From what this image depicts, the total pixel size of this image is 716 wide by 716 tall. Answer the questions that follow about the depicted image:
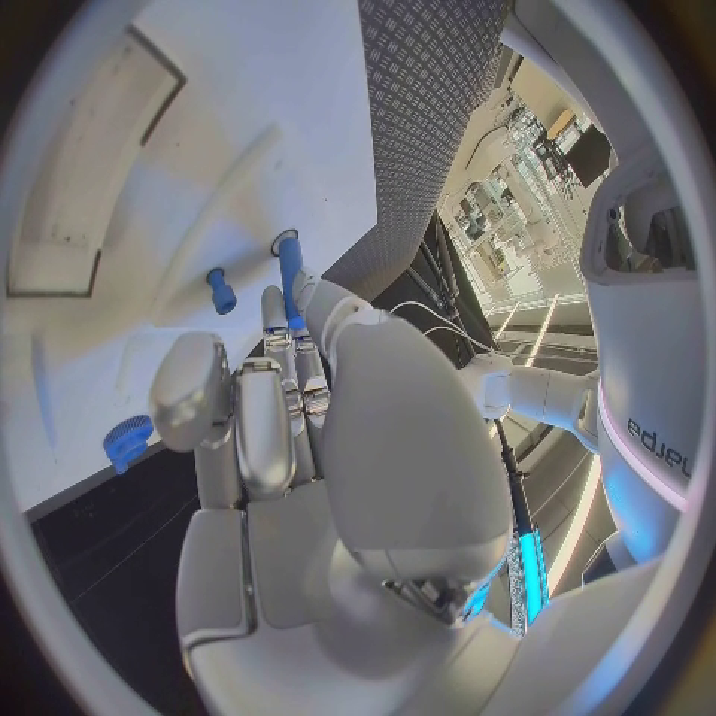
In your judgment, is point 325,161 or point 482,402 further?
point 482,402

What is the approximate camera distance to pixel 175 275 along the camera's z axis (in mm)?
79

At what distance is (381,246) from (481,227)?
145.60 inches

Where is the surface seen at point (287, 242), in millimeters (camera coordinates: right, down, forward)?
(-43, -61, 122)

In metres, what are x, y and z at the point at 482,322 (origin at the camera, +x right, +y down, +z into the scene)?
(0.996, -0.205, 1.336)

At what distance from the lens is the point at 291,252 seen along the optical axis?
0.121m

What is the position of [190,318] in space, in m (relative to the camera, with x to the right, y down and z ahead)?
(-0.111, -0.021, 0.112)

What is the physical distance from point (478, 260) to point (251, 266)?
4095mm

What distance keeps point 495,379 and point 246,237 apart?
19.44 inches

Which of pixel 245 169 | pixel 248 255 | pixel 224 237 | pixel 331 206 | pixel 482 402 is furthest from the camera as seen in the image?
pixel 482 402

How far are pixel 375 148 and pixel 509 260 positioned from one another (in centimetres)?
413.8

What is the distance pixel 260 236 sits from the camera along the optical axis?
10.9cm

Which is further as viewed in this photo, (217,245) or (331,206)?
(331,206)

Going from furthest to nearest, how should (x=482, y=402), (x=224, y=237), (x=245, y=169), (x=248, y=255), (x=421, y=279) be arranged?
(x=421, y=279)
(x=482, y=402)
(x=248, y=255)
(x=224, y=237)
(x=245, y=169)

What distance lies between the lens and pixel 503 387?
37.9 cm

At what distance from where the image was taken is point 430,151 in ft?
0.488

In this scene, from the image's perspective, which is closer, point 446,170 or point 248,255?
point 248,255

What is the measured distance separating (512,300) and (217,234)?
186.42 inches

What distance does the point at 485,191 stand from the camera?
236.6 cm

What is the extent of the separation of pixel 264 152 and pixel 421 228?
351 mm

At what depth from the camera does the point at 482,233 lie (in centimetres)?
280.1

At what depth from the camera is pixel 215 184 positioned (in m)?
0.062

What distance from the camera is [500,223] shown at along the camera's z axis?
8.057ft
